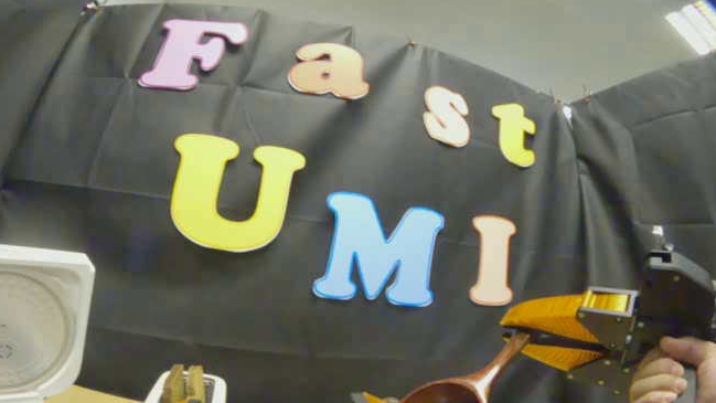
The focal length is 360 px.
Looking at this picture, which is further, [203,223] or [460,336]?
[460,336]

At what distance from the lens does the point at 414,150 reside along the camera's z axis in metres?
1.08

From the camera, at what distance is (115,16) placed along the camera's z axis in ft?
2.79

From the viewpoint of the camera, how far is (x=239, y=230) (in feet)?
2.87

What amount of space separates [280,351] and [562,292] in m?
0.98

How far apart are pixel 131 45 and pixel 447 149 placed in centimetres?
108.7

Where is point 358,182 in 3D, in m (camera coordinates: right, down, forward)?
(0.001, -0.061, 1.007)

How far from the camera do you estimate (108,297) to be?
2.388 ft

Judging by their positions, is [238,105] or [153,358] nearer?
[153,358]

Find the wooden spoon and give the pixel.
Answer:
(455,400)

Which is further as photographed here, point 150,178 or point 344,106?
point 344,106

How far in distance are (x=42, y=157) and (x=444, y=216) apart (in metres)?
1.22

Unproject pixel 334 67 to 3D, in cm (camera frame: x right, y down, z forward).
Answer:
(-5.1, -47.7, 104.1)

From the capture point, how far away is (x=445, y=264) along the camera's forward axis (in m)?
1.06

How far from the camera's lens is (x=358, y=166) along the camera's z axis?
1.01 m

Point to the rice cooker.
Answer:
(8, 367)

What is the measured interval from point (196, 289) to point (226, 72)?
72.6 cm

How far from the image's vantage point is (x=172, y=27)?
912 millimetres

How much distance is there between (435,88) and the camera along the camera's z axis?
3.769 feet
